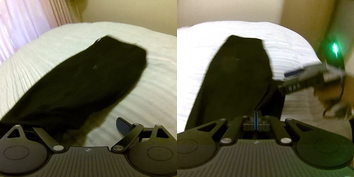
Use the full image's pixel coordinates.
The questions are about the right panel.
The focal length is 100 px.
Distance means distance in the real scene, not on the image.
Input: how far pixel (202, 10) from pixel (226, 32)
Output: ~115.6cm
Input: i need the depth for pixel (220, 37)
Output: ~40.2cm
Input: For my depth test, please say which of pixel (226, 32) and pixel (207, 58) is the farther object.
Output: Pixel (226, 32)
